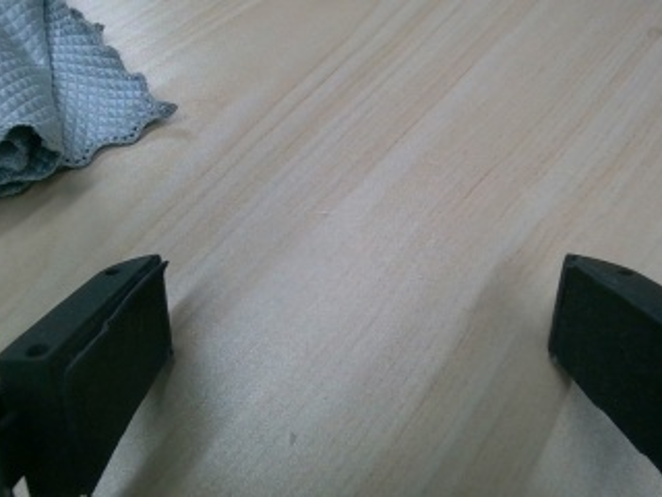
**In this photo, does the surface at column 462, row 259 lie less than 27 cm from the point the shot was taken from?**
Yes

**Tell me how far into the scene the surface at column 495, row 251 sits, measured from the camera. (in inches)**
4.4 in

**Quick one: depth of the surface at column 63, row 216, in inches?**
4.5 in

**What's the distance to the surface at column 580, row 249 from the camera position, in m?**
0.114 m

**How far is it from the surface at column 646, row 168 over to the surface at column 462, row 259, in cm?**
6.2 cm

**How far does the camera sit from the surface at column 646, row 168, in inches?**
5.0 in

